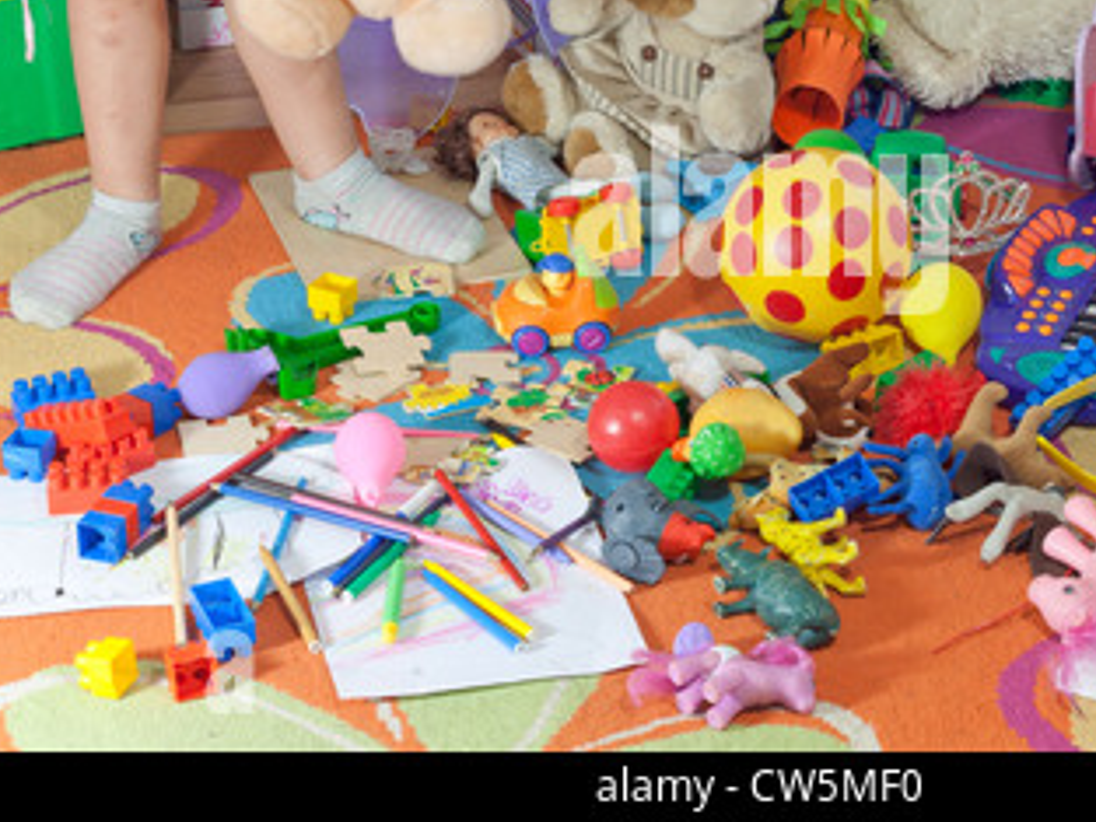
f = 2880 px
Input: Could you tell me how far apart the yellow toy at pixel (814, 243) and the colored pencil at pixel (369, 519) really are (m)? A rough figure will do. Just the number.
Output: 0.40
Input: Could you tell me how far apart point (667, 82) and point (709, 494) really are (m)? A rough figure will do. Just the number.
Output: 0.50
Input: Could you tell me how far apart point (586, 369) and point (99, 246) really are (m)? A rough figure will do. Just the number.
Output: 0.41
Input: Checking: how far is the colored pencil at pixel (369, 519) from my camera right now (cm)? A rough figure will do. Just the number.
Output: 199
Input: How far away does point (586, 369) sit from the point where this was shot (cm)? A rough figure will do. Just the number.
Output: 219
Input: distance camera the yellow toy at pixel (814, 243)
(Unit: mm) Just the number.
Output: 2151
